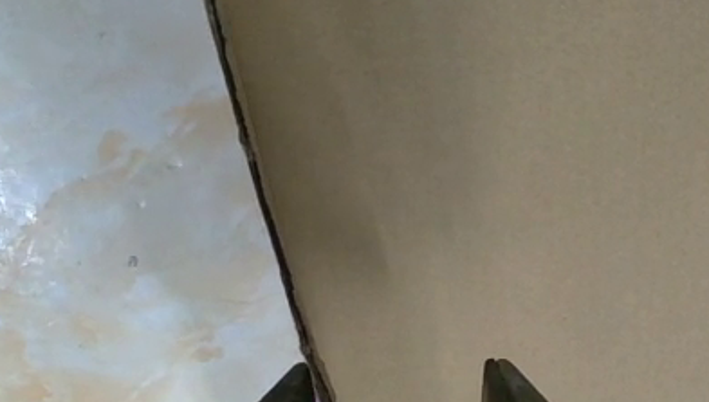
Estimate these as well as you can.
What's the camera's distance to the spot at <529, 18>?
about 0.153 m
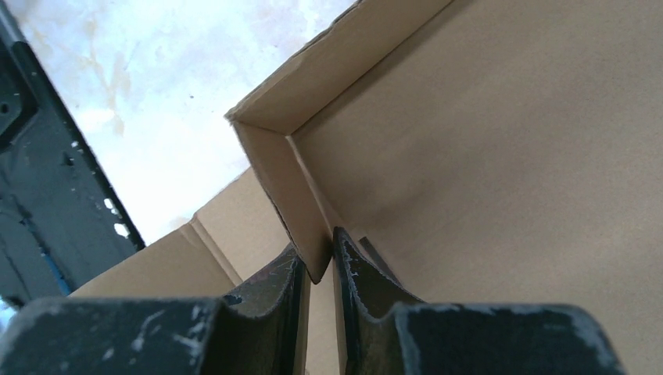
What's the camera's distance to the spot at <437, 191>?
about 0.156 m
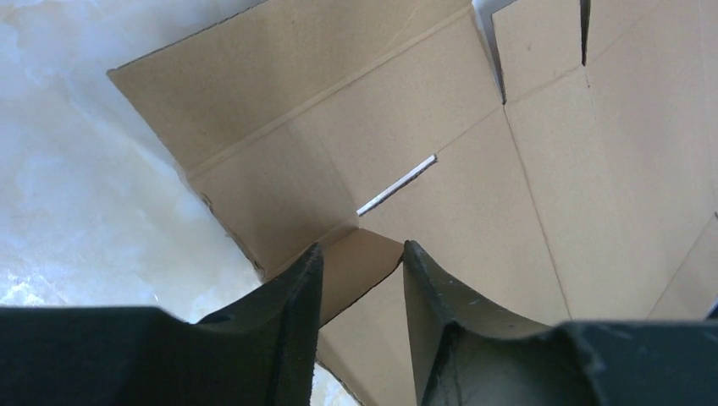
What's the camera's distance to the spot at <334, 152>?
about 0.185 m
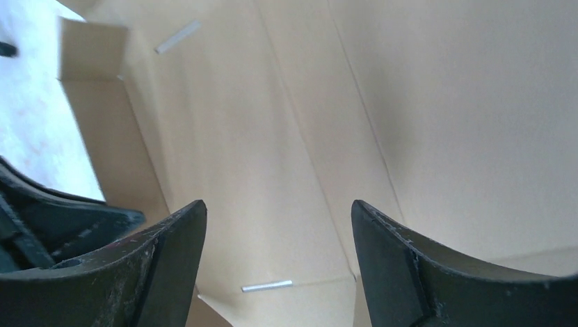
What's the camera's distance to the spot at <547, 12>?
about 0.178 m
